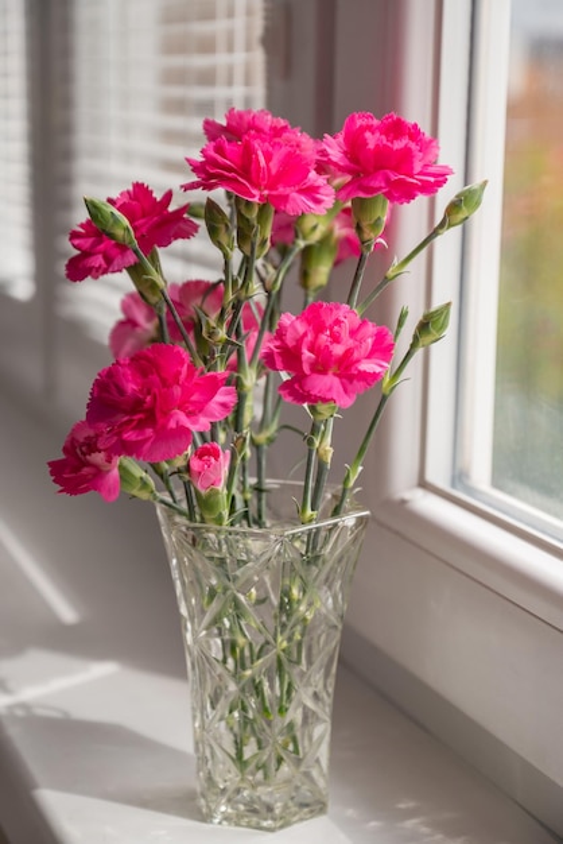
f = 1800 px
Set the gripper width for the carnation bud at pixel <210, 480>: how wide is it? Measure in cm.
Approx. 1.5 cm
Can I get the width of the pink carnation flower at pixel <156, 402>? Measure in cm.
Approx. 6.1 cm
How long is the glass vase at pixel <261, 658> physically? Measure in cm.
Approx. 15.5 cm
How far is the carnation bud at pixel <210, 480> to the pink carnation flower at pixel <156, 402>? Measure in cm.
Approx. 6.4 cm
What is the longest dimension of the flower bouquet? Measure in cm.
Approx. 31.6 cm
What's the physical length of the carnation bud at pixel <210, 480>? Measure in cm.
Approx. 3.5 cm
